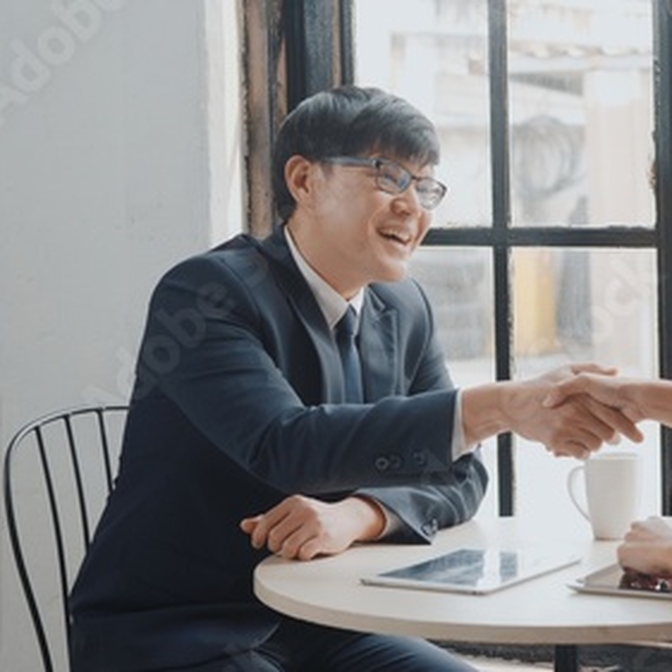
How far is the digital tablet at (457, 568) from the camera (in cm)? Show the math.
Edge pixels: (362, 582), (580, 557)
Actual size ≈ 26.2 cm
Apparent size = √((580 − 362)² + (582 − 557)²) = 219 px
Focal length ≈ 1620 px
Depth = focal length × actual size / apparent size = 1620 × 26.2 / 219 = 193.8 cm
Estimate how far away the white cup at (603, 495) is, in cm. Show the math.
Edge pixels: (603, 451), (603, 541)
Actual size ≈ 11.8 cm
Apparent size = 541 − 451 = 90 px
Depth = focal length × actual size / apparent size = 1620 × 11.8 / 90 = 212.4 cm
